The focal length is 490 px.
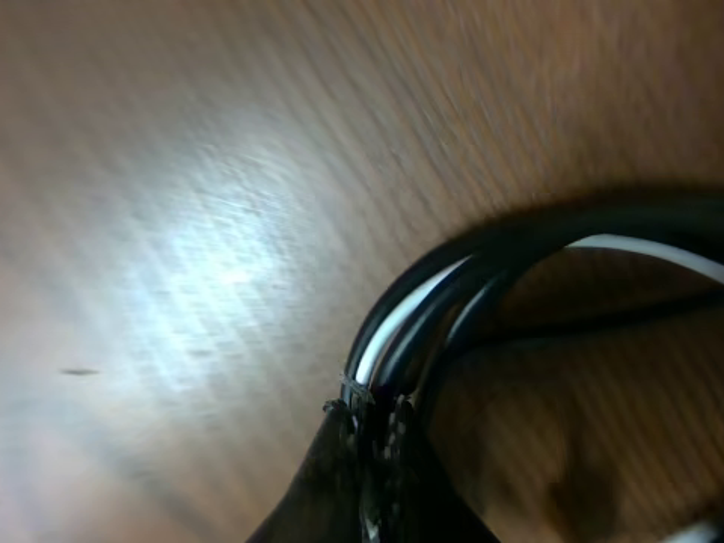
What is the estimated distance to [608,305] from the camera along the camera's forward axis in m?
0.107

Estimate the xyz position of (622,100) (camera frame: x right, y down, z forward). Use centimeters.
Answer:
(5.1, -3.4, 9.6)

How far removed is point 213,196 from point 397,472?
0.078 metres

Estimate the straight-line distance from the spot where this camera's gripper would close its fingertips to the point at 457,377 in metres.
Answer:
0.035

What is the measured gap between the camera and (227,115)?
0.111 meters

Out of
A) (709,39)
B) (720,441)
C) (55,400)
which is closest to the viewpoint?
(709,39)

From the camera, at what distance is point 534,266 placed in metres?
0.108

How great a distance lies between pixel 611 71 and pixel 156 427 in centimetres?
14.4

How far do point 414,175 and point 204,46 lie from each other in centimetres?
5.5

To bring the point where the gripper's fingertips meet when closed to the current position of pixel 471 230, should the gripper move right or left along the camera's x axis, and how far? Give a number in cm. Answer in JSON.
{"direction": "right", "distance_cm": 2.5}

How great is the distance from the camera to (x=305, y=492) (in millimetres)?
67

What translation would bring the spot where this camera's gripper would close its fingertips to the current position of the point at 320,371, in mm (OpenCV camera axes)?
(-10, -9, 30)

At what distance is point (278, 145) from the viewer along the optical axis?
11.1cm

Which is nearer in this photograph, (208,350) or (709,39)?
(709,39)

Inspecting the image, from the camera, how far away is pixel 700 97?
9.3 cm

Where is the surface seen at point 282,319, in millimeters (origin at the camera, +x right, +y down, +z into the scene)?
(-20, 12, 123)

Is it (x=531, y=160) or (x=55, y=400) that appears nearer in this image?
(x=531, y=160)

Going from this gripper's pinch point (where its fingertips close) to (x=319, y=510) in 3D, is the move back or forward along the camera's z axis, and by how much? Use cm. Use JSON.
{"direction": "back", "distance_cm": 3.3}

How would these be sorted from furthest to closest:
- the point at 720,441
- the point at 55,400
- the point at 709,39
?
the point at 55,400 → the point at 720,441 → the point at 709,39

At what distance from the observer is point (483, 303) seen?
10.9 centimetres

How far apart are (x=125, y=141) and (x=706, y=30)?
4.93 inches

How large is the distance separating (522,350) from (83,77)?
0.401ft

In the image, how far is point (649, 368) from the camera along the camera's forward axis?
109mm

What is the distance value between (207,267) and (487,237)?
6.9 centimetres

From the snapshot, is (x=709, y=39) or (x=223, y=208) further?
(x=223, y=208)

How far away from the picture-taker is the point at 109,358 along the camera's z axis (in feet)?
0.448

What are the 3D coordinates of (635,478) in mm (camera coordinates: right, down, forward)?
(66, 50, 117)
